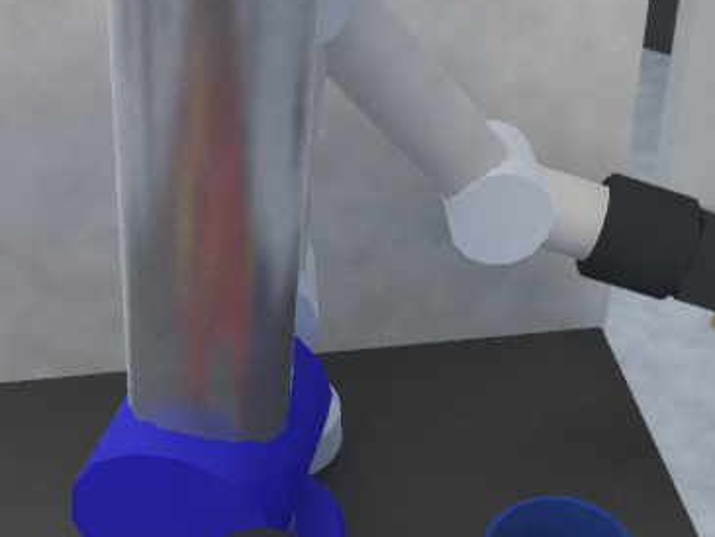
Question: I'd like the distance from the camera to the surface at column 390, row 443. Report lengths in centimeters. Use a full sentence.
Answer: The surface at column 390, row 443 is at a depth of 73.9 centimeters.

Question: Tell me the distance from the viewpoint to the surface at column 543, row 169. Report lengths in centimeters. Use a full sentence.
Answer: Looking through the camera, the surface at column 543, row 169 is about 68.8 centimeters away.

Question: How much distance separates the camera from the surface at column 249, row 477, in centimeters? Use a full sentence.
Answer: The camera is separated from the surface at column 249, row 477 by 52.7 centimeters.

Question: The surface at column 674, row 355 farther than the surface at column 175, row 6 by, in centimeters? Use a full sentence.
Answer: The camera's distance to the surface at column 674, row 355 is greater than its distance to the surface at column 175, row 6 by 155.2 centimeters.

Question: Can you tell how far the surface at column 678, row 44 is from the camera, in centimeters? Use a full sentence.
Answer: Measured from the camera, the surface at column 678, row 44 is 220.8 centimeters away.

Question: Can you tell how far the surface at column 300, row 416 is from the camera, in centimeters? Use a full sentence.
Answer: The surface at column 300, row 416 appears at a camera distance of 57.9 centimeters.

